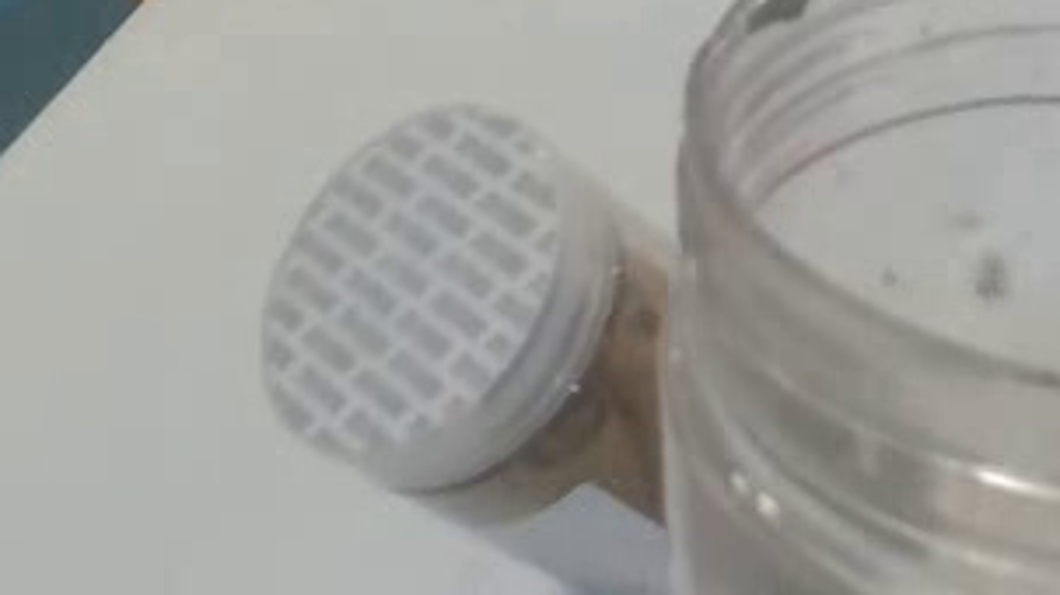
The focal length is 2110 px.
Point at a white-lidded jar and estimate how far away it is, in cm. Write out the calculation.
Position in the image: (467, 302)
Edge pixels: (430, 510), (601, 193)
Span in pixels = sqrt((601 - 430)^2 + (510 - 193)^2) = 360 px
True span: about 6.0 cm
Depth = focal length * true span / span in pixels = 2110 * 6.0 / 360 = 35.2 cm
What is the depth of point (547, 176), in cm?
33.6
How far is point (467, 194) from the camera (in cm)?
34.5
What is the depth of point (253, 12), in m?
0.606
